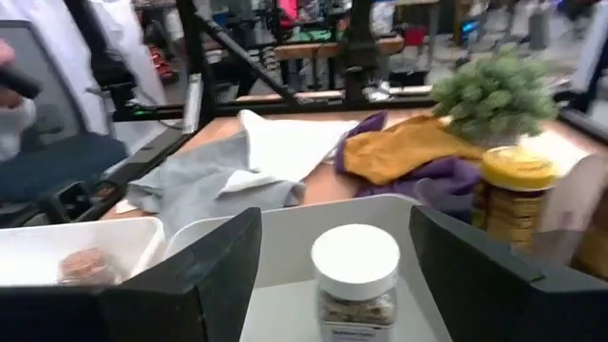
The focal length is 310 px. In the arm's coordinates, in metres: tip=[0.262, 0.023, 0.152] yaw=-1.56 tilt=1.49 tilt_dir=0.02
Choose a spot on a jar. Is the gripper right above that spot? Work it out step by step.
Jar: at (356, 271)
Spot straight below the gripper: below the image
Gap right in the image ≈ 0.013 m
Gap up in the image ≈ 0.027 m
Image right, in the arm's axes = (cos(yaw), sin(yaw)) = (cos(-1.56), sin(-1.56)) = (0.011, -1.000)
Image up, in the arm's axes = (-sin(yaw), cos(yaw)) = (1.000, 0.011)
Move = gap right × image right + gap up × image up = 0.013 × (0.011, -1.000) + 0.027 × (1.000, 0.011) = (0.027, -0.013) m
New position = tip + move = (0.262, 0.023) + (0.027, -0.013) = (0.289, 0.010) m
Length of the move = √(0.027² + (-0.013)²) = 0.030 m
Lined up (within 0.02 m)? 0.030 ≥ 0.02, so no
